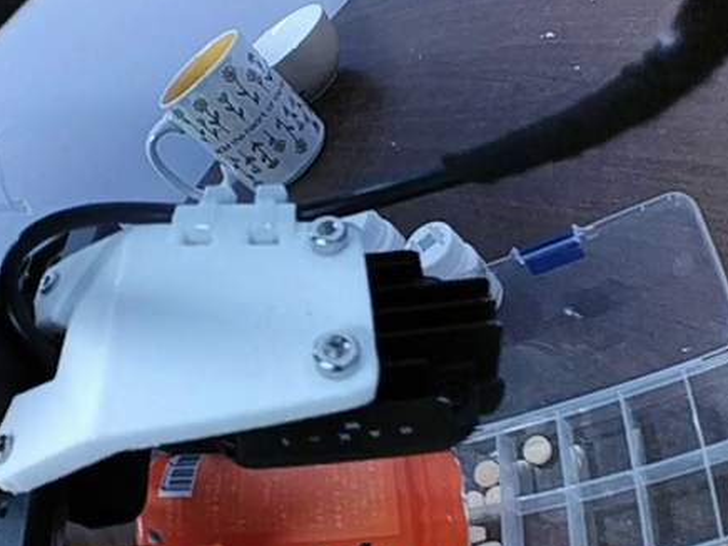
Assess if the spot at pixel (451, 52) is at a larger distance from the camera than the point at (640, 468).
yes
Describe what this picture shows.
A white and black gripper mechanism with a cable hangs over a dark wooden table holding a flower-patterned mug, a white cup or bowl, white bottles, an orange container and a clear compartment box with some pills in it.
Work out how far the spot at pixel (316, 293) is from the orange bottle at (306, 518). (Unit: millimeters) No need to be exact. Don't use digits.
ninety-three millimetres
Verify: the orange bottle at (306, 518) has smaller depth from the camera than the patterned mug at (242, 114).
yes
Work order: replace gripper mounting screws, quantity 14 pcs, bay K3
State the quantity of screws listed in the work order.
14 pcs
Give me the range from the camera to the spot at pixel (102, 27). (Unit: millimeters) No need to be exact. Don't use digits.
five hundred fifty-three millimetres
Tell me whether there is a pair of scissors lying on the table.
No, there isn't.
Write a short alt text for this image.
Robot gripper above a dark table with a floral mug, an orange container and a clear pill organizer.
